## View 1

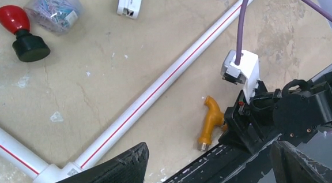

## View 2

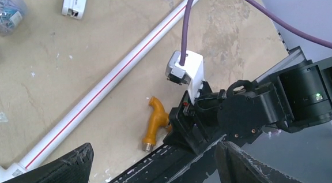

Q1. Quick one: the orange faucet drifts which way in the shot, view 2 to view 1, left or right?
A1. right

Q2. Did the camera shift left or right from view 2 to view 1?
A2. left

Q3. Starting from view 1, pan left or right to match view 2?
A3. right

